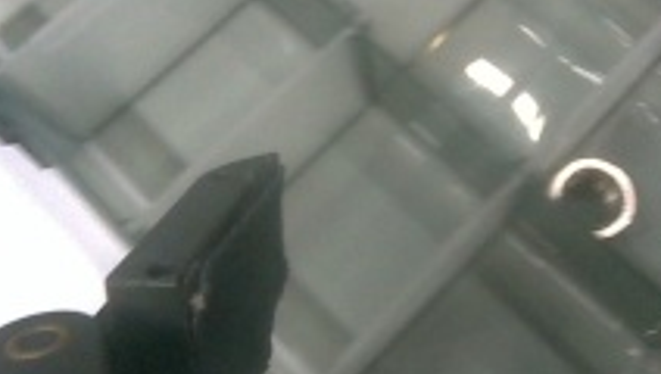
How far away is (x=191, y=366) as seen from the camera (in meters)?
0.071

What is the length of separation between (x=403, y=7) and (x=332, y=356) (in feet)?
0.280

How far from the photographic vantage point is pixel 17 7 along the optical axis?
0.207m

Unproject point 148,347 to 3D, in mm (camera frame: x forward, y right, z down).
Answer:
(71, -18, 16)

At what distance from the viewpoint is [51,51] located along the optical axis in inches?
6.29

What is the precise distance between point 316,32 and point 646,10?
0.300ft

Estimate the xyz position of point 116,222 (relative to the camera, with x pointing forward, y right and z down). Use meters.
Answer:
(0.134, -0.039, 0.007)

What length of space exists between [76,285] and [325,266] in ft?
0.211

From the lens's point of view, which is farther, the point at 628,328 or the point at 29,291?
the point at 29,291

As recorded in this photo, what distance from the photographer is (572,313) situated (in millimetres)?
160

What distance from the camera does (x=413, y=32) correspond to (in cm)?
16.9

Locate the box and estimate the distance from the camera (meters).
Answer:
[229,29], 0.195 meters

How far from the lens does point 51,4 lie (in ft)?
0.676

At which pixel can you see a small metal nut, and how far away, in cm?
[603,194], 16.3 cm

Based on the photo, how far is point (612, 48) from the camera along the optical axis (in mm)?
176

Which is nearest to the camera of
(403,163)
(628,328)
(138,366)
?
(138,366)

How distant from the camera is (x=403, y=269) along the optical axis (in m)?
0.170

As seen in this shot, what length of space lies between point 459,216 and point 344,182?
31mm

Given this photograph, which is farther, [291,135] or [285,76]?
[285,76]
